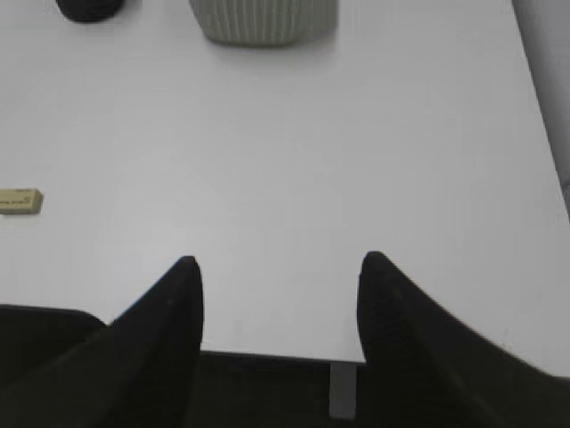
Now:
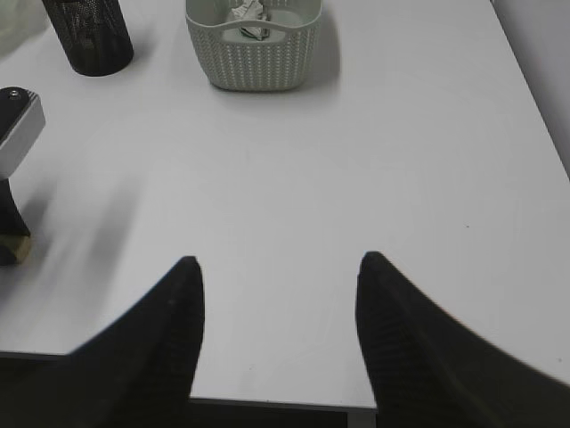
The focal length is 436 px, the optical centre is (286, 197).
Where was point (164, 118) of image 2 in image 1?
[157, 71]
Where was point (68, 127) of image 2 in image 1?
[59, 79]
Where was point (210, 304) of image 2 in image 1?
[207, 264]
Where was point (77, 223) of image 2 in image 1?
[75, 181]
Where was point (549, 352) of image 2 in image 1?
[518, 314]
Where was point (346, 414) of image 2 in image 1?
[329, 364]
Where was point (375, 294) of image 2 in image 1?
on the gripper
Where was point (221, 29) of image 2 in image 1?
out of view
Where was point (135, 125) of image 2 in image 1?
[128, 78]
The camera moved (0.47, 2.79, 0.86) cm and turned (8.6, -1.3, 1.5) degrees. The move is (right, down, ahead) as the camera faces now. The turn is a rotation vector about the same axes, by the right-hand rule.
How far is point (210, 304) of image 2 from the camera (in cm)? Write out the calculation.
Same point in image 1: (207, 264)
Lens distortion: small
Without the rotation = (207, 264) rotated by (-8.6, 1.3, -1.5) degrees = (217, 335)
Disparity in y = 335 - 304 = 31 px
Pixels from centre = 335 - 197 = 138 px
Depth = (focal length * move down - pixels from centre * move ahead) / disparity = (436 * 2.79 - 138 * 0.86) / 31 = (1216.44 - 118.68) / 31 = 1097.76 / 31 = 35.4 cm
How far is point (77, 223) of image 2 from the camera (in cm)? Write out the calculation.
Same point in image 1: (75, 181)
Lens distortion: small
Without the rotation = (75, 181) rotated by (-8.6, 1.3, -1.5) degrees = (86, 252)
Disparity in y = 252 - 223 = 29 px
Pixels from centre = 252 - 197 = 55 px
Depth = (focal length * move down - pixels from centre * move ahead) / disparity = (436 * 2.79 - 55 * 0.86) / 29 = (1216.44 - 47.3) / 29 = 1169.14 / 29 = 40.3 cm
